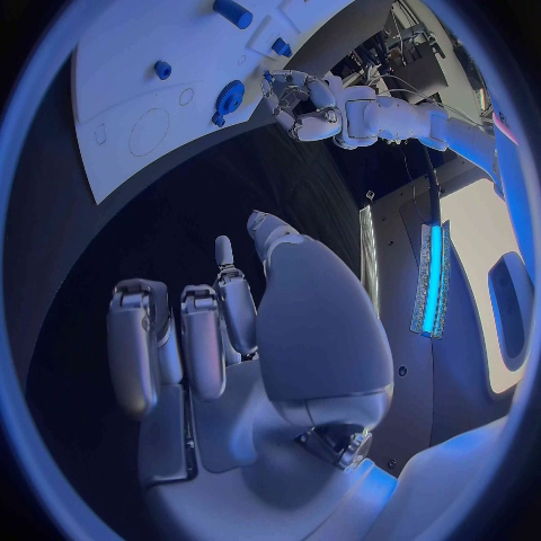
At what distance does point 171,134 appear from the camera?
0.191 metres

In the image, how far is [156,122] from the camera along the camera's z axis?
5.87 inches
